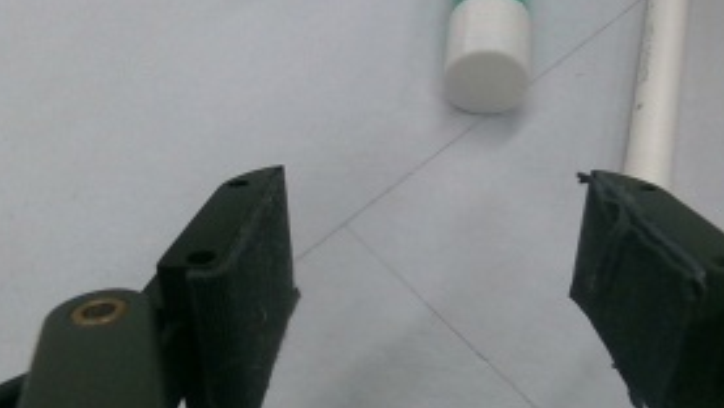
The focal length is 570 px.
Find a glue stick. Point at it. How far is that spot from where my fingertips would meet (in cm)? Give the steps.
Where the fingertips would meet: at (422, 242), depth ~ 10.8 cm
Glue stick: at (490, 11), depth ~ 16.6 cm
Ahead = object depth - fingertip depth = 16.6 - 10.8 = 5.8 cm
Right of the fingertips ~ 2.2 cm
Down from the fingertips ~ -7.0 cm
Distance = sqrt(ahead**2 + right**2 + down**2) = sqrt(5.8**2 + 2.2**2 + (-7.0)**2) = 9.4 cm
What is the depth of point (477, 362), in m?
0.140
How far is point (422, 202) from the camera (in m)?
0.164
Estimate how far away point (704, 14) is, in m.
0.199
